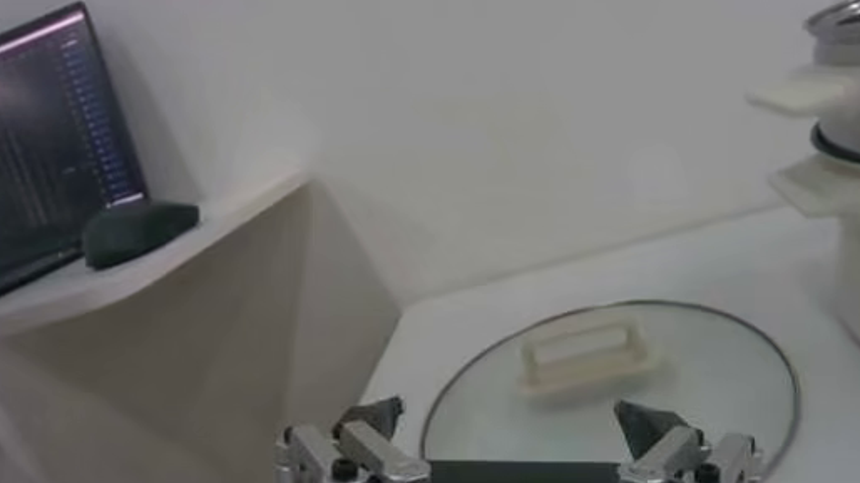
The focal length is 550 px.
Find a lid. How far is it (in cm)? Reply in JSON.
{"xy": [675, 356], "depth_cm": 43.7}
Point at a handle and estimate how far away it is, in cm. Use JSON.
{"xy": [819, 189], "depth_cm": 32.9}
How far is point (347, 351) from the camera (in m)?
0.77
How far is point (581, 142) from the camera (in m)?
0.63
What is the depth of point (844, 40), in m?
0.30
